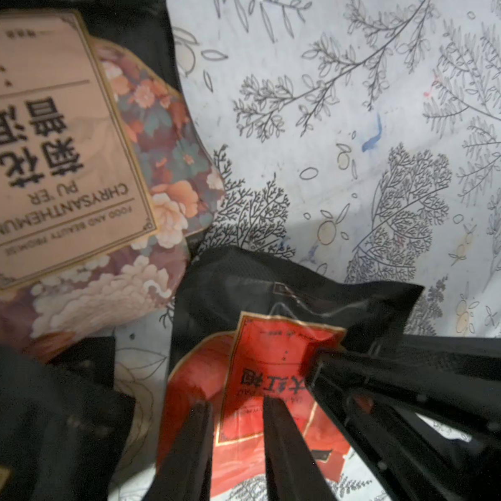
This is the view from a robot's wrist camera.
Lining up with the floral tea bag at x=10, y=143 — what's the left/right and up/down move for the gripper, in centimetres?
Left 4.4 cm / up 8.1 cm
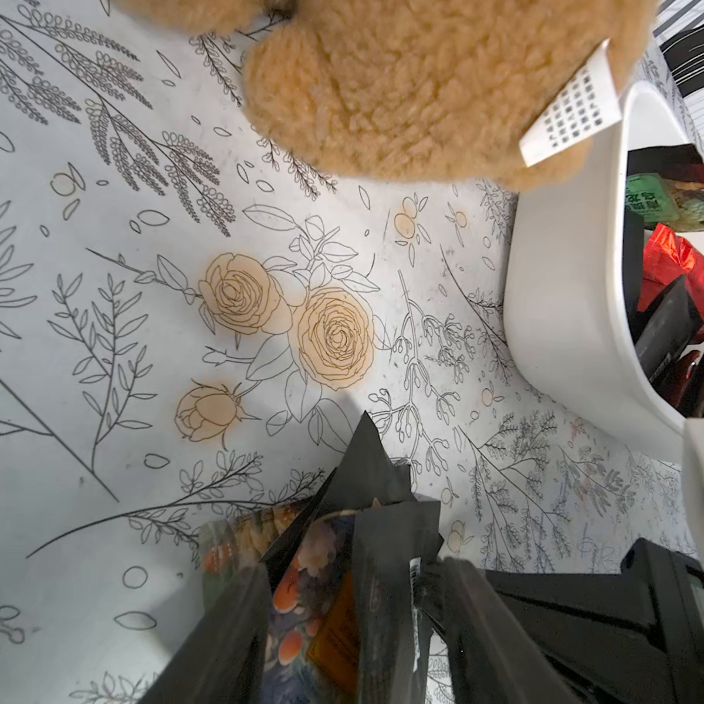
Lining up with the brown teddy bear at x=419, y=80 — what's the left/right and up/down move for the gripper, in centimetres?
Right 2.0 cm / up 10.2 cm
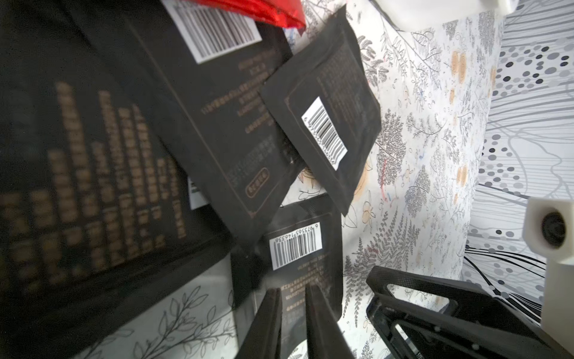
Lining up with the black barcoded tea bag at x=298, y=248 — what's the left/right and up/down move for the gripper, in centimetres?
Right 0.5 cm / up 0.1 cm
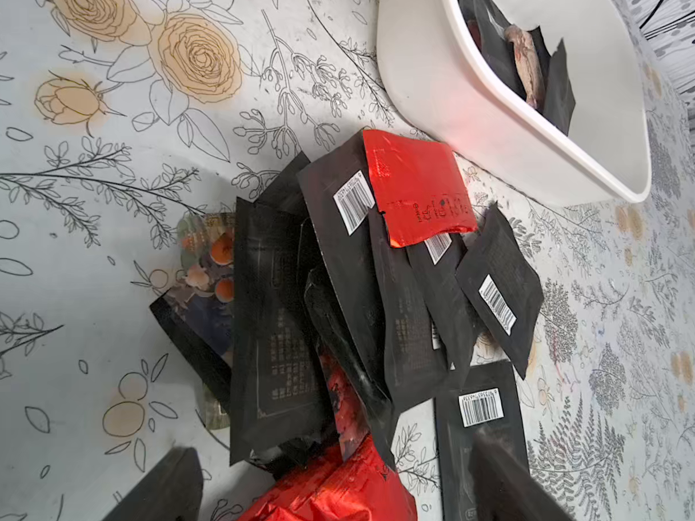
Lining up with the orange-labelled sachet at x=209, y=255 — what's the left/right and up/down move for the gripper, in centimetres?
Left 4.1 cm / up 2.4 cm
